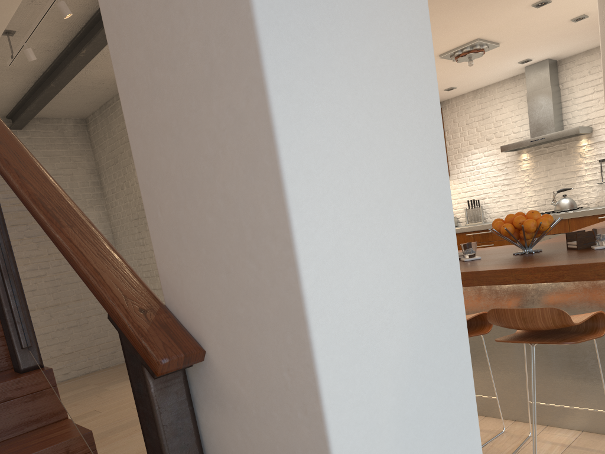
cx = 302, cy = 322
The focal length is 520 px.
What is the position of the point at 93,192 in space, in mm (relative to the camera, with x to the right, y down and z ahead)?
(-2571, -1603, 6323)

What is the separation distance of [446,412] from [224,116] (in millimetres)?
695

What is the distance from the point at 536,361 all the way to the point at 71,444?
7.41 feet

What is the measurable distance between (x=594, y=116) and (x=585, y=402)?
5359 mm

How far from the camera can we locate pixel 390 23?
0.91 meters

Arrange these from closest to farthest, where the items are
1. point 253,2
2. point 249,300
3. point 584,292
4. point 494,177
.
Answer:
point 253,2, point 249,300, point 584,292, point 494,177

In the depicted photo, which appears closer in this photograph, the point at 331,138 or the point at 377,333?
the point at 331,138

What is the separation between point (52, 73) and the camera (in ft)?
15.2

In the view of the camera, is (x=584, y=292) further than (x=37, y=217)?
Yes

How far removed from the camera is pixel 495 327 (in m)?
2.84

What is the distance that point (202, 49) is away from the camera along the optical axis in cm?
81

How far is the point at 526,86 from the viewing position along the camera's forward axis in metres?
6.64

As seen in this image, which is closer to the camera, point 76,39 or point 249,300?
point 249,300

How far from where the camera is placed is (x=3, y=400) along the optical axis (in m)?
1.70

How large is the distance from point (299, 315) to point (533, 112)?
23.3 feet

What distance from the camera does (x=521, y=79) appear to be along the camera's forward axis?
6.95m

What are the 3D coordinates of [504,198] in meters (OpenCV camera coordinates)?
(2.94, -1.81, 7.50)

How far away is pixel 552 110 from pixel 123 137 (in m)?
5.22

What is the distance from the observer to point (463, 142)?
305 inches

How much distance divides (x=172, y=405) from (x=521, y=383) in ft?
7.47

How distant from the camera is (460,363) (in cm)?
108

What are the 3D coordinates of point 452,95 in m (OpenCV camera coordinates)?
(2.19, -3.32, 7.53)

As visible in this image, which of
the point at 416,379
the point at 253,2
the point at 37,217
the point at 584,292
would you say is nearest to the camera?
the point at 253,2
